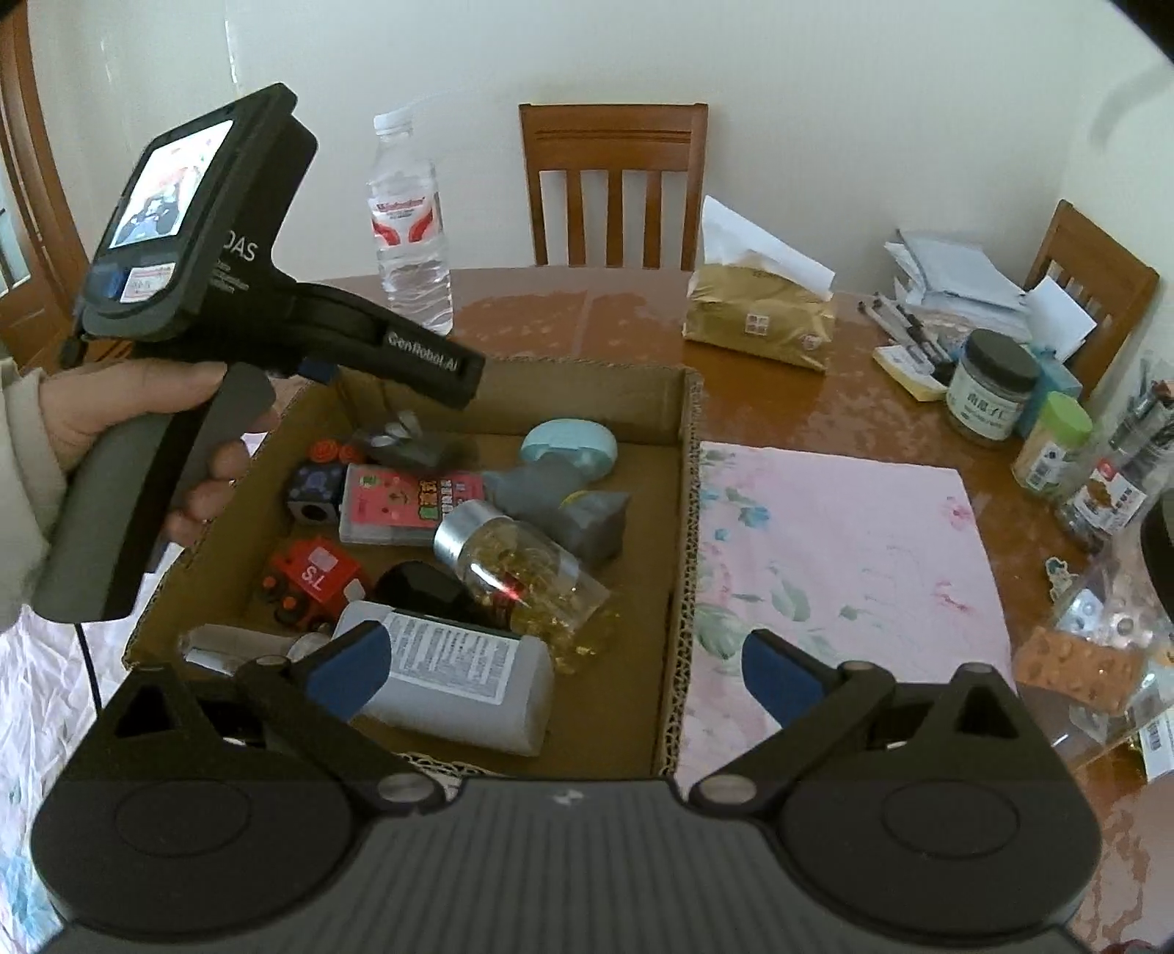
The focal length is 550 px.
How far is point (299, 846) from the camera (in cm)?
4.2
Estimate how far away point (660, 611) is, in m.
0.267
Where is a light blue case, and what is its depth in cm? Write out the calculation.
Location: (569, 444)
Opposite edges: (529, 432), (616, 460)
Span in pixels = sqrt((616 - 529)^2 + (460 - 432)^2) = 91 px
Real span: about 5.8 cm
Depth = focal length * real span / span in pixels = 550 * 5.8 / 91 = 35.1 cm
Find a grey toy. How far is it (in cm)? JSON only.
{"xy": [565, 505], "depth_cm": 26.8}
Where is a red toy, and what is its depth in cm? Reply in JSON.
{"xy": [316, 579], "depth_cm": 25.6}
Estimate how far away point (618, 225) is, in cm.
106.8
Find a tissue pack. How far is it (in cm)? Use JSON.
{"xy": [759, 312], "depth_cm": 41.5}
